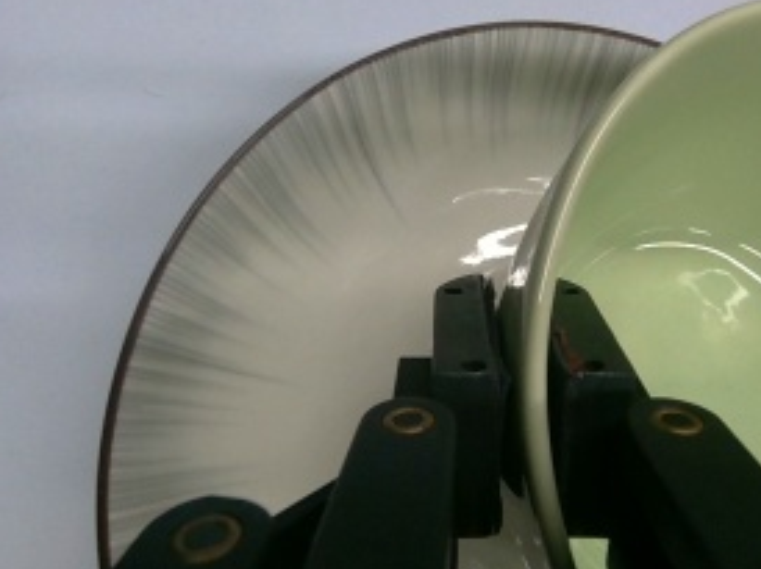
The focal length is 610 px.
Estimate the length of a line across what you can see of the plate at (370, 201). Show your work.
Actual size ≈ 12.9 cm
Opposite edges: (99, 533), (531, 22)
Size in pixels = √((531 - 99)² + (533 - 22)²) = 669 px
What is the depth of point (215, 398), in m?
0.119
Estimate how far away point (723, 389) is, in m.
0.151
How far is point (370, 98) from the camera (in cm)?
12.5
